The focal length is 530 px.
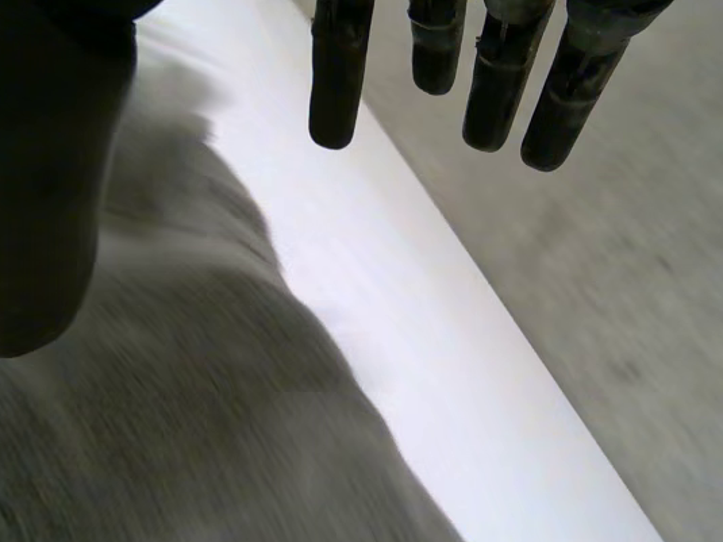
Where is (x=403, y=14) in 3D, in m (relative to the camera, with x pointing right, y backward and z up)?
(0.058, -0.754, 0.360)

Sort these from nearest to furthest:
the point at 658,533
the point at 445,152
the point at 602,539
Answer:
the point at 602,539 → the point at 658,533 → the point at 445,152

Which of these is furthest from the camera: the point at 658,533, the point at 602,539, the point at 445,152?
the point at 445,152

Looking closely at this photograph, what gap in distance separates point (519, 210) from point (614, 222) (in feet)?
0.35

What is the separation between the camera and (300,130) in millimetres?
523

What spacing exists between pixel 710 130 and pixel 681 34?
0.350ft

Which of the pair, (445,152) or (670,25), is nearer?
(670,25)

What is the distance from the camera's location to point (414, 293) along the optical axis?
490 mm

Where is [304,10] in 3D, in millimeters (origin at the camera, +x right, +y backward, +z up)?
(-90, -841, 413)

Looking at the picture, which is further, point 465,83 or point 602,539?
point 465,83

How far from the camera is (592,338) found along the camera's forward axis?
0.61m

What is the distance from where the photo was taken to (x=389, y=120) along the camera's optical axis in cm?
76.2

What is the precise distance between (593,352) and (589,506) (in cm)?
18.2

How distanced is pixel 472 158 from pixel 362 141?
0.484ft

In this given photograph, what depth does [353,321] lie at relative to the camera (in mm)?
384

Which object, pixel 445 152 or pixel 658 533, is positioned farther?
pixel 445 152

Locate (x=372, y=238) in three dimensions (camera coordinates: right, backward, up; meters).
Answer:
(0.009, -0.489, 0.029)

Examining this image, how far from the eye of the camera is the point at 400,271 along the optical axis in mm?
497

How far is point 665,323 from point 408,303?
0.981 ft

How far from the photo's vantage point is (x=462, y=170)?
2.301 ft

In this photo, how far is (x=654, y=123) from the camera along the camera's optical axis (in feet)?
1.91

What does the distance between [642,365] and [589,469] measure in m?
0.13

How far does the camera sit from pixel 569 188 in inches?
24.78
